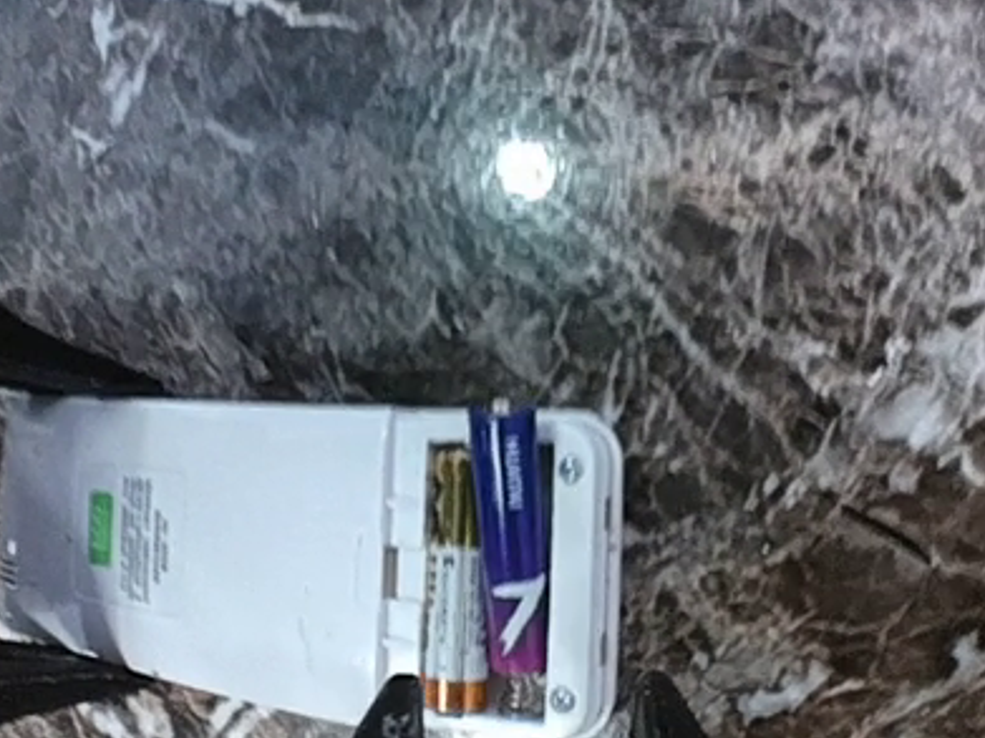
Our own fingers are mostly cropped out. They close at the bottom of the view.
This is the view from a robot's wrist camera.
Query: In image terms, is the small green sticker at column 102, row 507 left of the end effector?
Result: yes
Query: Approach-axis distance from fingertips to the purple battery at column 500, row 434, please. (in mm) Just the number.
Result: 43
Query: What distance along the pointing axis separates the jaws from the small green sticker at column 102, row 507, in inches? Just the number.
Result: 2.2
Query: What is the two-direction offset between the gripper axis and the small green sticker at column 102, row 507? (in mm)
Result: 84 to the left, then 21 down
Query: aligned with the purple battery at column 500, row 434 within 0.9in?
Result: yes
